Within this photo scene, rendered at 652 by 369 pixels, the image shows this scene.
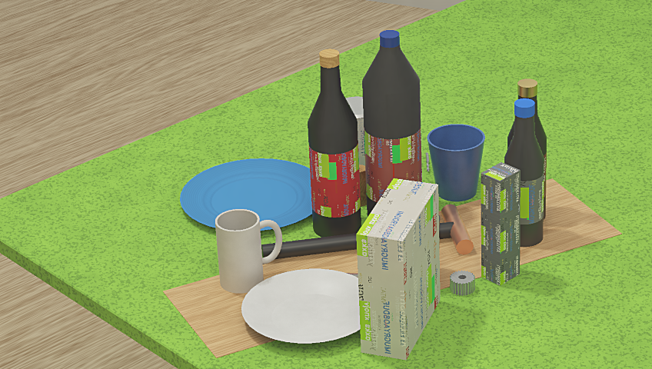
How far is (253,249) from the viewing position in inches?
113.61

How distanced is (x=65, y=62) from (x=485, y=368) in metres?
2.91

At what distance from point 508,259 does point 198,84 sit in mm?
2469

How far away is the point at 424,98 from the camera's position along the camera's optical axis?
3.45 meters

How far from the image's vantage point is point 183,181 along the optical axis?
3.22 m

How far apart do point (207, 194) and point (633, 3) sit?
104.7cm

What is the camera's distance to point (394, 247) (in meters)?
2.65

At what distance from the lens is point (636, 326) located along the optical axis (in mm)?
2793

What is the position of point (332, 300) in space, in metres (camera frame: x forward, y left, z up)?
(2.878, -0.010, -0.170)

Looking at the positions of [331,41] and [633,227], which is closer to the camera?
[633,227]

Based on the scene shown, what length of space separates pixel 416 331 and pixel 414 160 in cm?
34.9

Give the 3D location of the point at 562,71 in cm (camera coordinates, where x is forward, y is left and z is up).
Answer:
(351.6, -42.4, 20.2)

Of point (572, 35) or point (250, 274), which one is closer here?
point (250, 274)

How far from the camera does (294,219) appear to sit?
3.07 m

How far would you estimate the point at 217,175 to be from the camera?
3.21 metres

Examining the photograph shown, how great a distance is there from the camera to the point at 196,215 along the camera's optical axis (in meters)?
3.10

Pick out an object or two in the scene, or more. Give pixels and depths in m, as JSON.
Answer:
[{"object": "mug", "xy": [242, 249], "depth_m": 2.876}, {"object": "gear", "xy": [462, 283], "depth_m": 2.872}]

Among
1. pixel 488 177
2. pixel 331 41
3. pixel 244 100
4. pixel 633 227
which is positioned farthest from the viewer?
pixel 331 41
